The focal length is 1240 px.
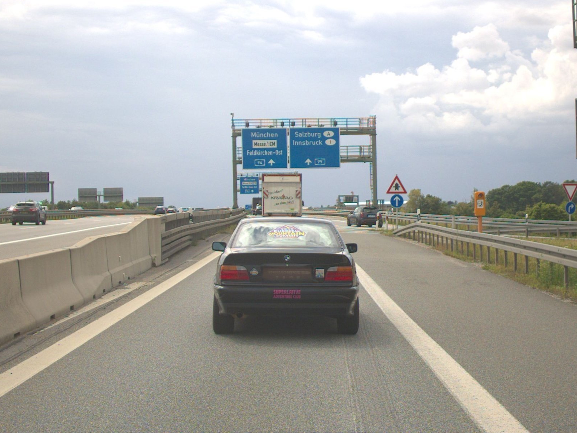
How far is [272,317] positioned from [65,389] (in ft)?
10.00

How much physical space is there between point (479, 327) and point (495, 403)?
6.02 m

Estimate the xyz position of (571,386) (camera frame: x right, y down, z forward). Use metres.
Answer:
(2.40, 1.44, 10.47)

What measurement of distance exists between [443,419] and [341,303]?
4217 mm

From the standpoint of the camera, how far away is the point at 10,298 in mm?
13736

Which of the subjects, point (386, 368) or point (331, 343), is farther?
point (331, 343)

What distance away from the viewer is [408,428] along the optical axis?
329 inches

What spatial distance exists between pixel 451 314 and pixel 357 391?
735 centimetres

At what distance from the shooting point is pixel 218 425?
8385mm

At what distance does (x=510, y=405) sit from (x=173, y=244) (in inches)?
859

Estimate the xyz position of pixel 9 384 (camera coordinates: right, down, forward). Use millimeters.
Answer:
(-2324, 1389, 10325)

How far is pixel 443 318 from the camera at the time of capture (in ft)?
54.1

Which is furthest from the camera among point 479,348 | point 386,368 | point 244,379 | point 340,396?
point 479,348

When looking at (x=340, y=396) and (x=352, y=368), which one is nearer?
(x=340, y=396)

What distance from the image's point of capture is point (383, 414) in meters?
9.01

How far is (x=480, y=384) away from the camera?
34.2 feet

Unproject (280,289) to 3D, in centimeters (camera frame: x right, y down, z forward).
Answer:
(-9, 75, 1276)

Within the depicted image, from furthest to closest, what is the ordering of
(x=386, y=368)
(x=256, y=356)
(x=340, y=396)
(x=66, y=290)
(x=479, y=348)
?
(x=66, y=290)
(x=479, y=348)
(x=256, y=356)
(x=386, y=368)
(x=340, y=396)

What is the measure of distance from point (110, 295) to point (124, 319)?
12.6ft

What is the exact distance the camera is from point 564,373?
37.0 feet

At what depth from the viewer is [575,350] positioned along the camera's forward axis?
42.5 feet

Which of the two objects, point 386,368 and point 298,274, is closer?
point 386,368

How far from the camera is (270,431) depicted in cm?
829
